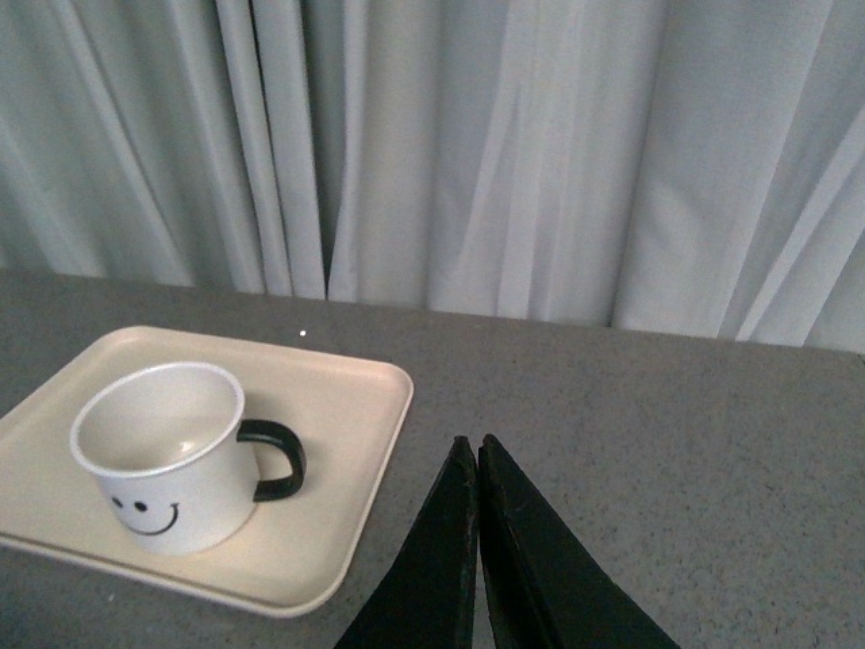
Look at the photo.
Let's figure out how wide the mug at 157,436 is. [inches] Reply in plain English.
The real-world width of the mug at 157,436 is close to 3.5 in.
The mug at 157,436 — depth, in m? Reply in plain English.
Along the camera's viewing axis, the mug at 157,436 is 0.367 m out.
